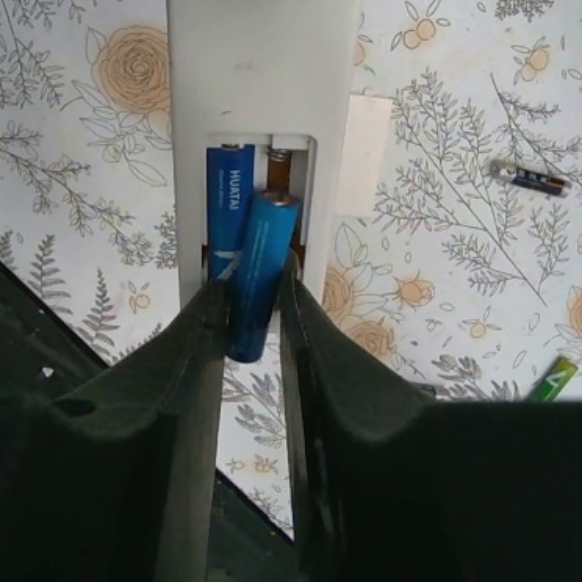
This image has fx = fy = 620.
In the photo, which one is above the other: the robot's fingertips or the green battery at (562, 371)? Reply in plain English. The robot's fingertips appear above the green battery at (562, 371) in the photo.
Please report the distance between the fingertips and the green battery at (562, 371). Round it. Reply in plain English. 11 inches from the fingertips.
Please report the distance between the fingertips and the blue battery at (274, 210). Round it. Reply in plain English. 1 inch from the fingertips.
